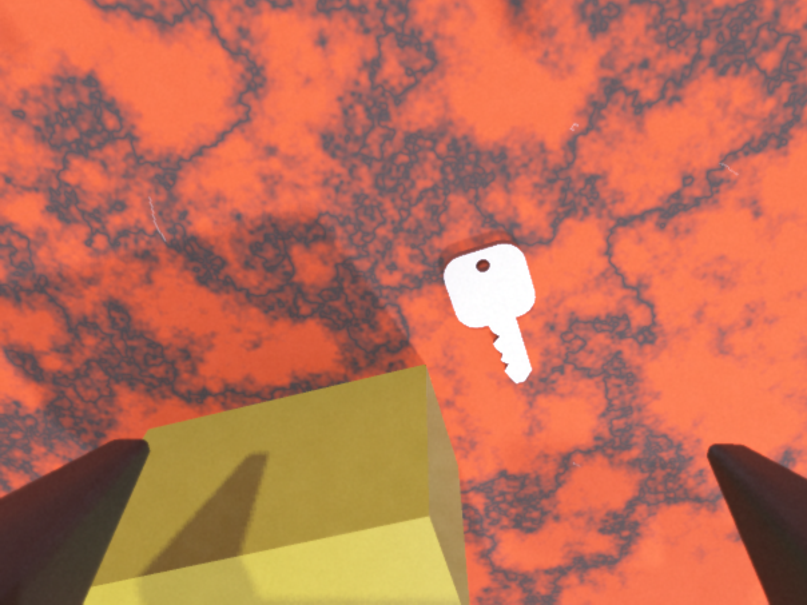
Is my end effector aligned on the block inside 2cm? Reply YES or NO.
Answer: NO.
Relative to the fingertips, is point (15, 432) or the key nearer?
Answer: The key.
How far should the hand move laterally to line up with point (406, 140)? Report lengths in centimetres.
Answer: 0.6cm left.
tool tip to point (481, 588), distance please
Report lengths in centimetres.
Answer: 14.0cm.
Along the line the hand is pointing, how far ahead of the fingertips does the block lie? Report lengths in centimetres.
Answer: 2.0cm.
